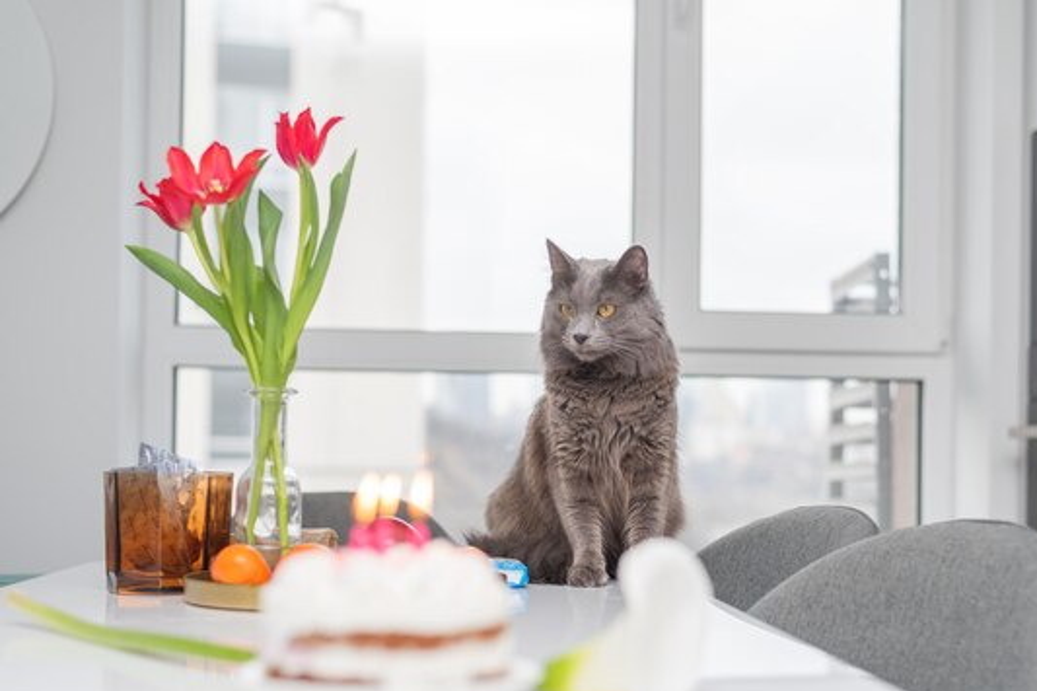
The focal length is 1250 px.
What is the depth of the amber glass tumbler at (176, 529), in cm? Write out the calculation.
Edges: (104, 529), (230, 529)
Real size ≈ 13.7 cm
Size in pixels = 230 - 104 = 126 px
Depth = focal length * real size / size in pixels = 1250 * 13.7 / 126 = 135.9 cm
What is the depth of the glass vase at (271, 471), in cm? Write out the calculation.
Edges: (266, 390), (266, 549)
Real size ≈ 17.1 cm
Size in pixels = 549 - 390 = 159 px
Depth = focal length * real size / size in pixels = 1250 * 17.1 / 159 = 134.4 cm
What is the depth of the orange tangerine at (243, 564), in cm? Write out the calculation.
Edges: (209, 570), (271, 570)
Real size ≈ 6.0 cm
Size in pixels = 271 - 209 = 62 px
Depth = focal length * real size / size in pixels = 1250 * 6.0 / 62 = 121.0 cm
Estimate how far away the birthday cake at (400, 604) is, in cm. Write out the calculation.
Edges: (261, 621), (512, 610)
Real size ≈ 12.4 cm
Size in pixels = sqrt((512 - 261)^2 + (621 - 610)^2) = 251 px
Depth = focal length * real size / size in pixels = 1250 * 12.4 / 251 = 61.8 cm
